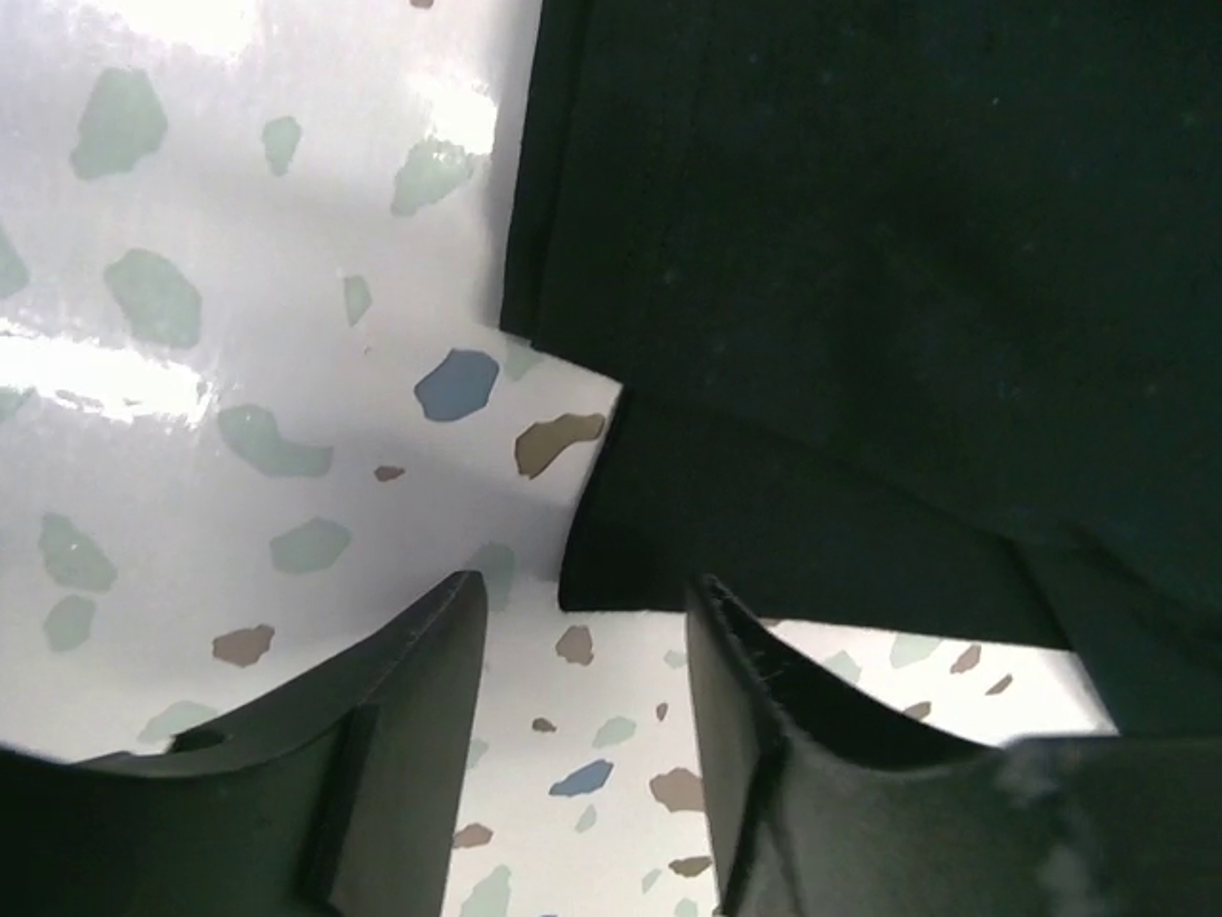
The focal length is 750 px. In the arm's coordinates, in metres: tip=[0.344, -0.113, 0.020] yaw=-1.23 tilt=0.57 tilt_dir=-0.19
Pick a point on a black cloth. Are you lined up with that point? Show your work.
Black cloth: at (905, 237)
Where the gripper would land: (569, 566)
Gap right in the image ≈ 0.070 m
Gap up in the image ≈ 0.065 m
Image right, in the arm's axes = (cos(yaw), sin(yaw)) = (cos(-1.23), sin(-1.23)) = (0.334, -0.942)
Image up, in the arm's axes = (-sin(yaw), cos(yaw)) = (0.942, 0.334)
Move = gap right · image right + gap up · image up = 0.070 · (0.334, -0.942) + 0.065 · (0.942, 0.334) = (0.085, -0.044) m
Target = tip + move = (0.344, -0.113) + (0.085, -0.044) = (0.429, -0.157) m
Distance to move = √(0.085² + (-0.044)²) = 0.096 m
Lined up (within 0.02 m)? 0.096 ≥ 0.02, so no
